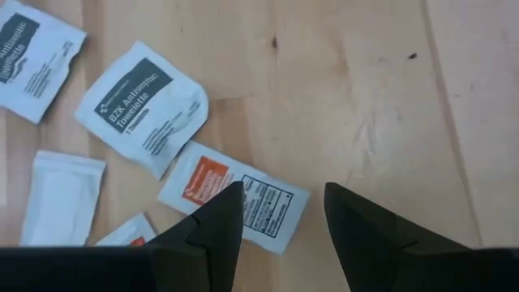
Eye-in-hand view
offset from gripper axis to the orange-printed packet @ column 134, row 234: Left: 0.07 m / down: 0.02 m.
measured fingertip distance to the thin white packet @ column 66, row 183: 0.11 m.
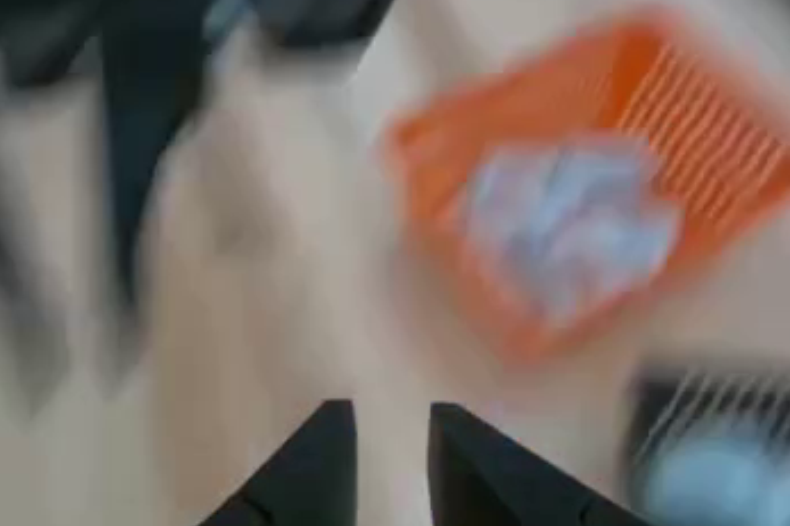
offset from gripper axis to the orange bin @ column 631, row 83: Right: 0.13 m / up: 0.03 m.
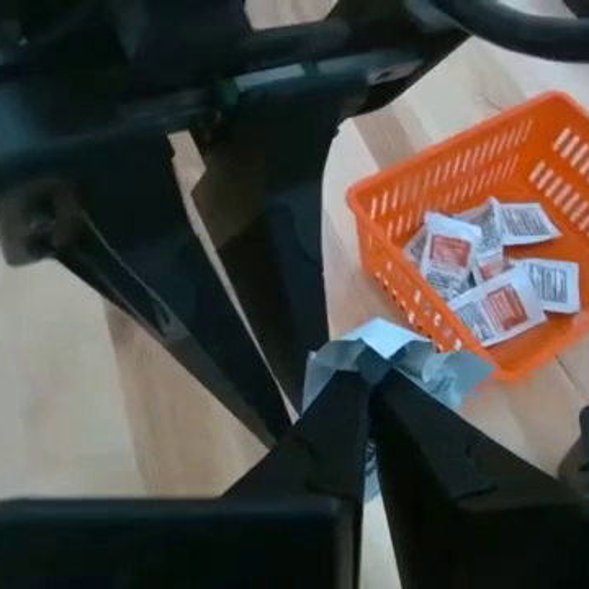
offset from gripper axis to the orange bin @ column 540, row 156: Right: 0.12 m / up: 0.02 m.
